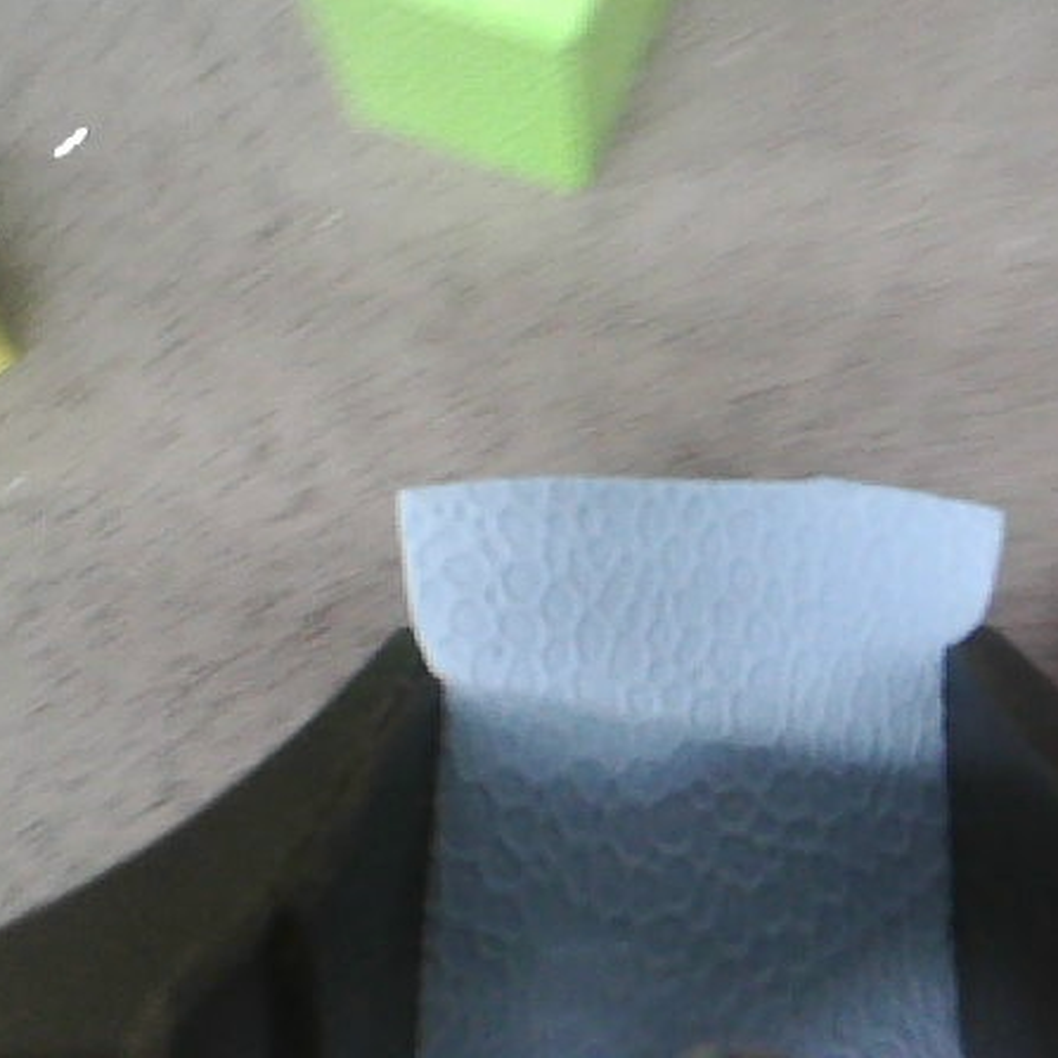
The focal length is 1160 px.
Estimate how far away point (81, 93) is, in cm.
28.8
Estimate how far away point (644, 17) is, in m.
0.286
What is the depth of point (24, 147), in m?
0.284
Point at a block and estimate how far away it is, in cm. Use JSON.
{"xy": [488, 41], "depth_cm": 23.6}
